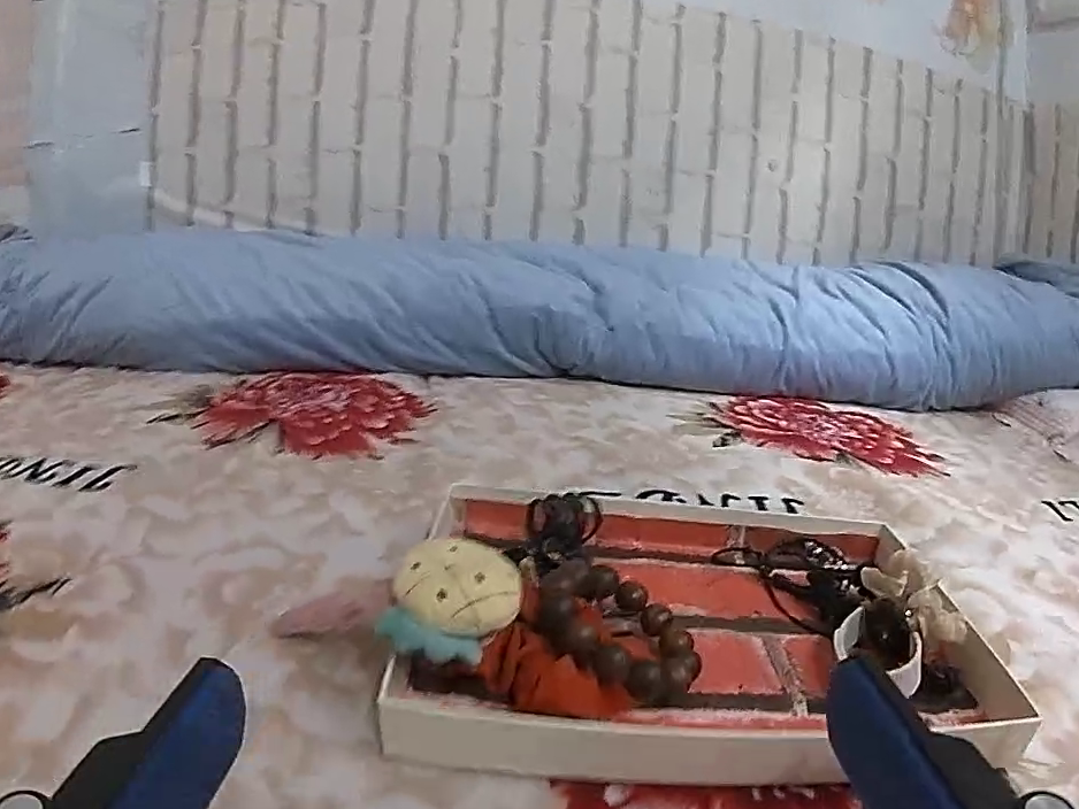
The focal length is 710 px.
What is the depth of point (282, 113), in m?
1.116
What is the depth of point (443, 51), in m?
1.104
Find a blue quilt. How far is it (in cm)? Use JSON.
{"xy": [911, 337], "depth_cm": 90.2}
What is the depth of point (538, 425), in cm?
73.1
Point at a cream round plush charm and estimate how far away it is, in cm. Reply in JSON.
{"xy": [458, 586], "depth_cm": 31.5}
